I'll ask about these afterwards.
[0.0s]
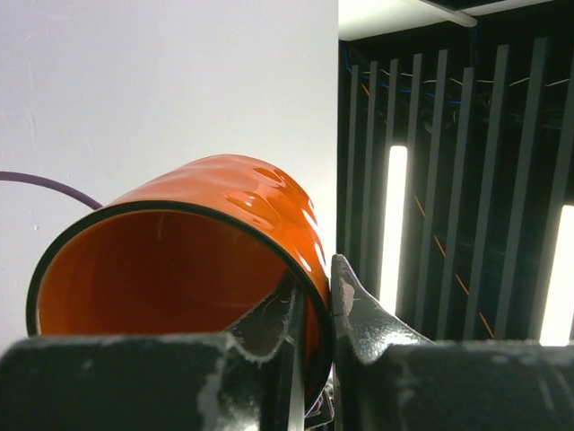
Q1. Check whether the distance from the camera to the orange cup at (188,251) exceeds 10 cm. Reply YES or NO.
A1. YES

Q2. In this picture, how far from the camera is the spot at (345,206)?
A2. 252.5 cm

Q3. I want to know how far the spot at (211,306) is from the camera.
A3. 18.8 cm

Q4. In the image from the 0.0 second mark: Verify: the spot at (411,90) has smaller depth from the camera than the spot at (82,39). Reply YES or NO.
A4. NO

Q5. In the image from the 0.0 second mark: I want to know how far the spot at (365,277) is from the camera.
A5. 249.7 cm

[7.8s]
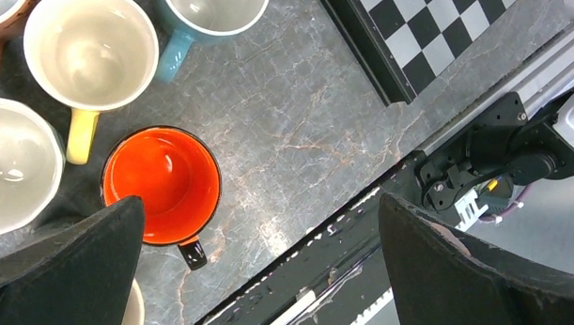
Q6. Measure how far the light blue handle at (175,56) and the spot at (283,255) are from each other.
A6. 24.7 cm

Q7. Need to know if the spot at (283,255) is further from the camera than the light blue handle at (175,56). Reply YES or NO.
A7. YES

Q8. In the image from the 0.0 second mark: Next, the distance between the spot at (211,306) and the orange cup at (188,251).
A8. 2.8 cm

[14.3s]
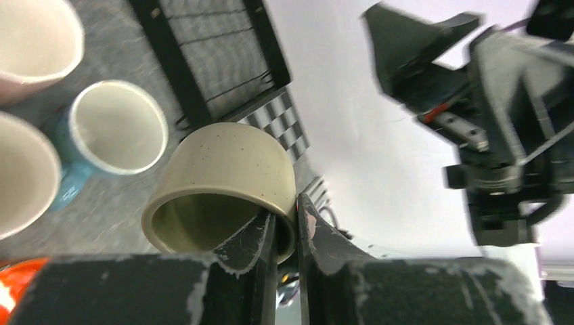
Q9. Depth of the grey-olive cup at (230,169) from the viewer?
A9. 11.2 cm

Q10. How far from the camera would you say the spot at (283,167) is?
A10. 13.2 cm

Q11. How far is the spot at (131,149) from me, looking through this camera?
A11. 29.0 cm

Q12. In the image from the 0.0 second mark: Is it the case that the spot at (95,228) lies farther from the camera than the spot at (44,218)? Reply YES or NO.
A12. NO

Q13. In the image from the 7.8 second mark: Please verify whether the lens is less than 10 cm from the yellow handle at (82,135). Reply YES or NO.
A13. NO

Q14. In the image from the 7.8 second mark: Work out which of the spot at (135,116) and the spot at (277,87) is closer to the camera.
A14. the spot at (135,116)

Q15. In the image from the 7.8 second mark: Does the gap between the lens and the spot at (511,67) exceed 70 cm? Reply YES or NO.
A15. NO

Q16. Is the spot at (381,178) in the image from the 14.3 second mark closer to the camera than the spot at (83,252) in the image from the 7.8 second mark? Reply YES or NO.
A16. NO

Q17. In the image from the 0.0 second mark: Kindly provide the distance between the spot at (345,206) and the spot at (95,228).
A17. 244.1 cm

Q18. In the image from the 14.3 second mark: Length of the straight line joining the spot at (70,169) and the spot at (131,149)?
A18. 6.6 cm

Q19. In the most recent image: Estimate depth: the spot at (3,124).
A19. 18.6 cm

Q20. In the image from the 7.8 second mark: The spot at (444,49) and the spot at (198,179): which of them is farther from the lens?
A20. the spot at (444,49)

